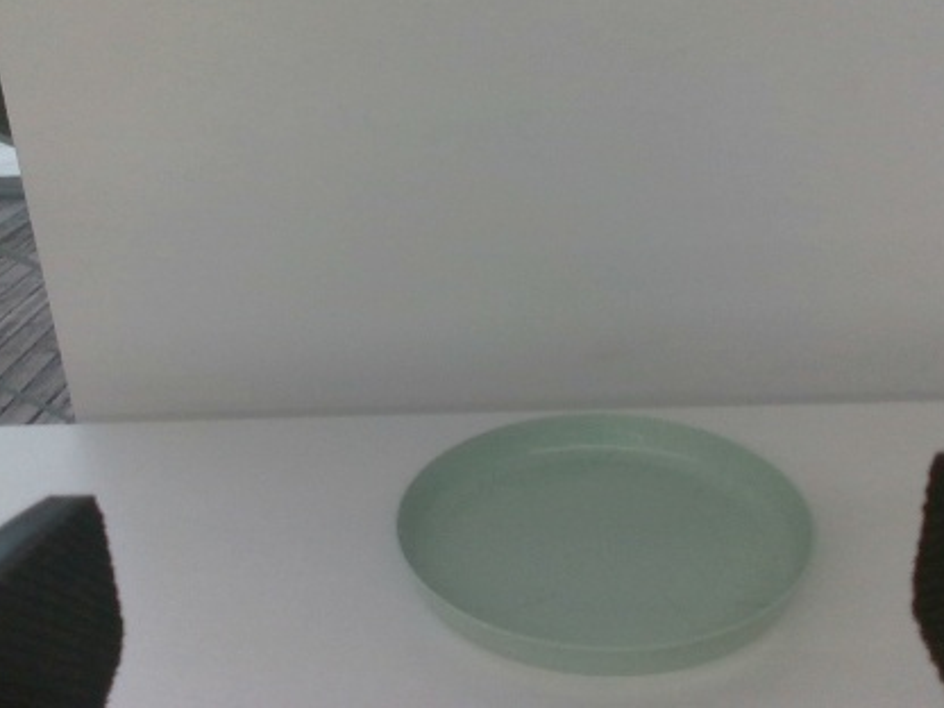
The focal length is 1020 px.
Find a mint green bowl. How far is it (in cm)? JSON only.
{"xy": [604, 534], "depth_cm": 48.5}
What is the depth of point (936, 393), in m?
0.670
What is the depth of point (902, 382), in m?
0.667
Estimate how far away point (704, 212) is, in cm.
61.9
